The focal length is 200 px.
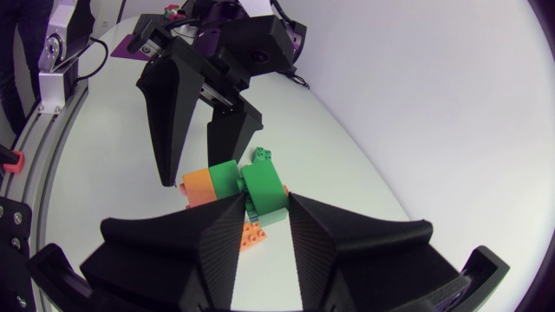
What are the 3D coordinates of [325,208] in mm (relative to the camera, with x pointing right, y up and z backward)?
(23, -26, -77)

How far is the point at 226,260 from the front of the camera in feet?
0.233

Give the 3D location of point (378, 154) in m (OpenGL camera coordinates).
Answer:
(0.415, -0.033, -0.676)

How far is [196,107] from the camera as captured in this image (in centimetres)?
40.5

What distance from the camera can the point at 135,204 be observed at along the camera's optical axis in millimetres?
198

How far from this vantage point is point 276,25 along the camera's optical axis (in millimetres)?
128

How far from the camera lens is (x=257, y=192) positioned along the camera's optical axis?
121 mm

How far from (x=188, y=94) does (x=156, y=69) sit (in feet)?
0.102

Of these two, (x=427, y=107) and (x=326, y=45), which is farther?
(x=326, y=45)

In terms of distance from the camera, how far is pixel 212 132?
18.6cm

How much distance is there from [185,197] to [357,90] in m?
0.766

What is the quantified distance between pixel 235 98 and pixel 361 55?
2.545ft

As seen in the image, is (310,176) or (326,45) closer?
(310,176)

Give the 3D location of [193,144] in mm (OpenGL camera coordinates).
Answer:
(-133, 3, -328)

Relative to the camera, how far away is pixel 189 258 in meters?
0.040

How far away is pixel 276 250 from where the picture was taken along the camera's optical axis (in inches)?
9.99

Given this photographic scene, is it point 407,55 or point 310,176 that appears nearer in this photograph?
point 310,176

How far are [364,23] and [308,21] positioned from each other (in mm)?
403

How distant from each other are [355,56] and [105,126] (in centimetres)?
90.4

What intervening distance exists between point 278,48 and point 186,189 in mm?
125

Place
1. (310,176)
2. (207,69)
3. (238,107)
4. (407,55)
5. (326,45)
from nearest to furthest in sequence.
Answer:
(207,69)
(238,107)
(310,176)
(407,55)
(326,45)

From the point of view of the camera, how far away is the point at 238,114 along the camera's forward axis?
0.588ft

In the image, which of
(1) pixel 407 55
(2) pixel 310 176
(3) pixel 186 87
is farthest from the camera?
(1) pixel 407 55
